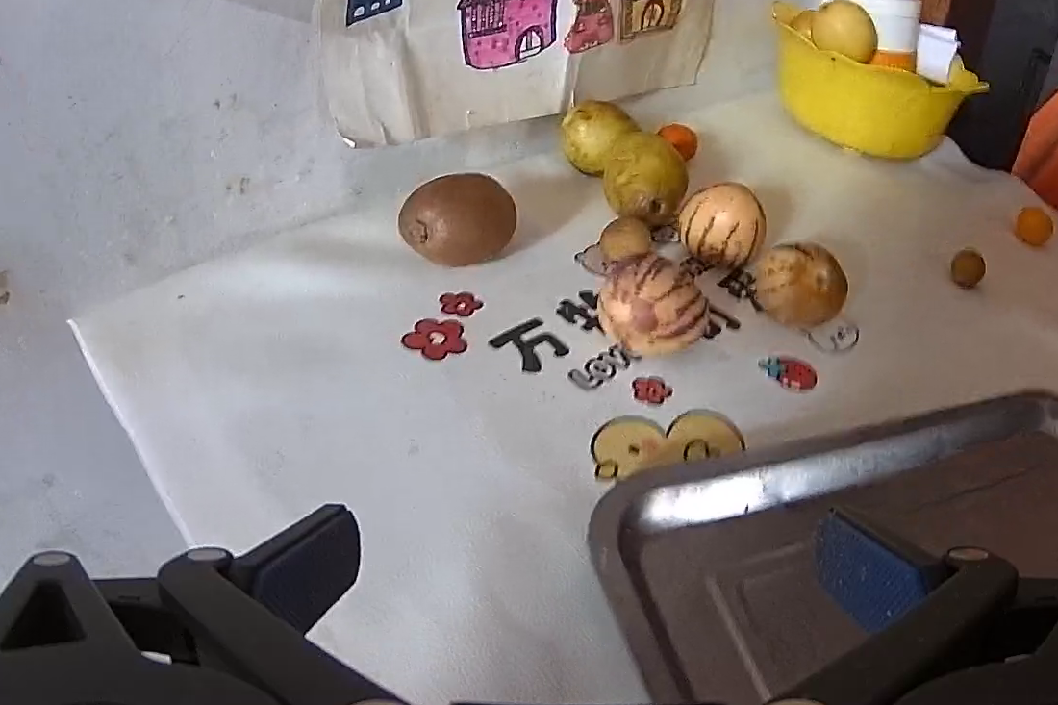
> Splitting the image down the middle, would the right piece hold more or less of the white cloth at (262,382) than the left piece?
Less.
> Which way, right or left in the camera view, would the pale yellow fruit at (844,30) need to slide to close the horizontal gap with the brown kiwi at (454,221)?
Left.
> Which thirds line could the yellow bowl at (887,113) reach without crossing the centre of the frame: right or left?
Right.
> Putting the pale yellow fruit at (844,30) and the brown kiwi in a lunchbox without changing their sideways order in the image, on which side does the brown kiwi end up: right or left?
Left.
